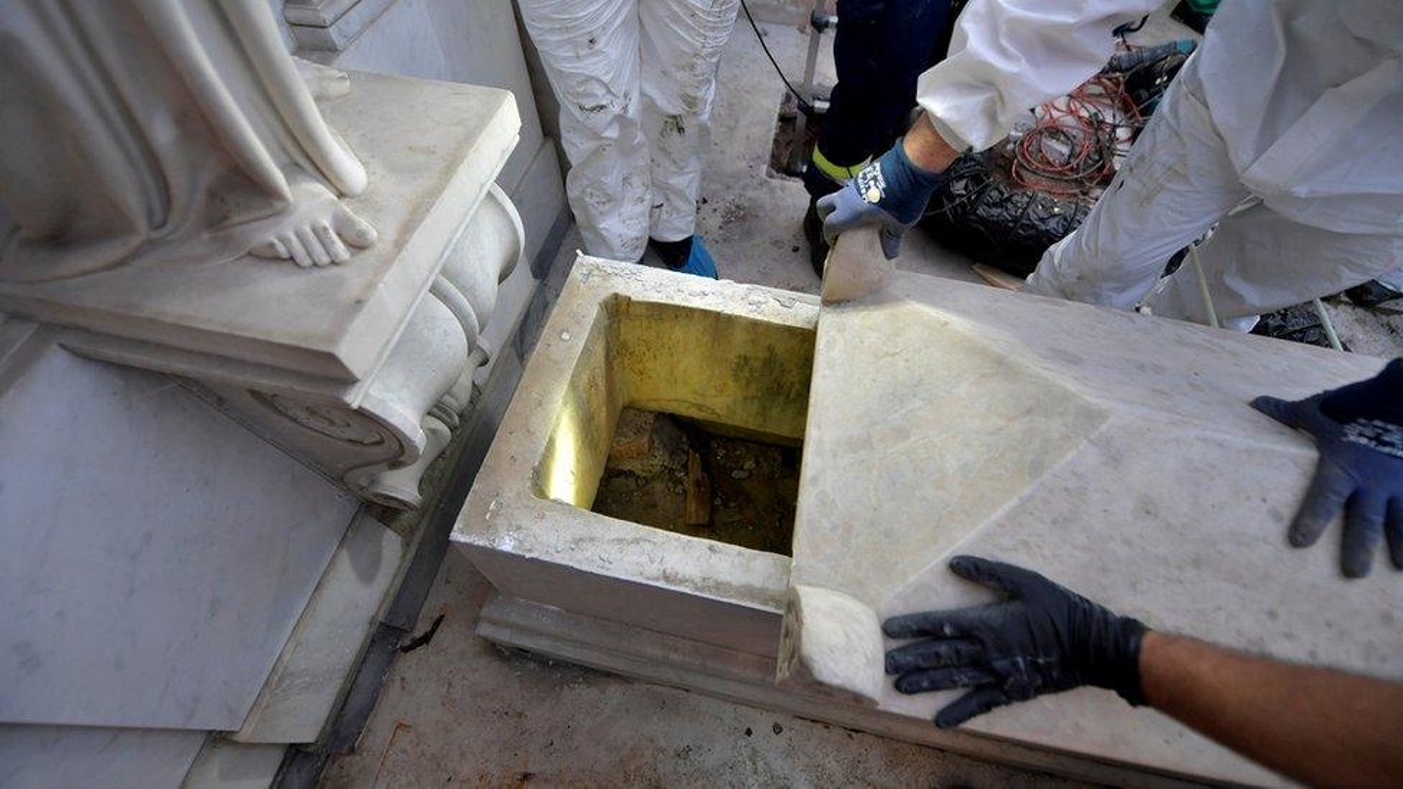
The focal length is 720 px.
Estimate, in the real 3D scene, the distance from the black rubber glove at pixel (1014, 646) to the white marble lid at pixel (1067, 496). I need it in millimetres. 135 mm
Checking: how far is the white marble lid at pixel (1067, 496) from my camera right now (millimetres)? 612 mm
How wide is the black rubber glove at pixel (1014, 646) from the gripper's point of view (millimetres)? 110 mm
